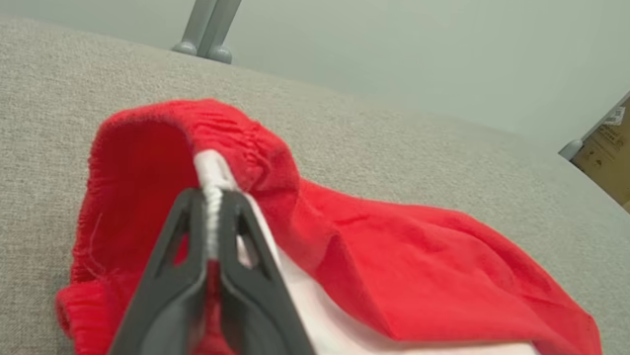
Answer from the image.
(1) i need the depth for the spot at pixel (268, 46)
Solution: Maybe 74.8 centimetres.
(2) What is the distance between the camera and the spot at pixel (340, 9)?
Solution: It's about 75.3 centimetres away.
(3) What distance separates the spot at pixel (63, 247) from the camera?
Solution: Its depth is about 18.0 centimetres.
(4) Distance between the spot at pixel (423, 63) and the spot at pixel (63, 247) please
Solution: 80.2 centimetres or so.
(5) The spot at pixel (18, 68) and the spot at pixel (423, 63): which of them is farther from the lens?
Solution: The spot at pixel (423, 63) is farther.
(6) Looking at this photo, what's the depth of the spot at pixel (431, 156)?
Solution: 43.1 centimetres, roughly.
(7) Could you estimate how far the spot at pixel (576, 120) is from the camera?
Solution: Roughly 118.3 centimetres.
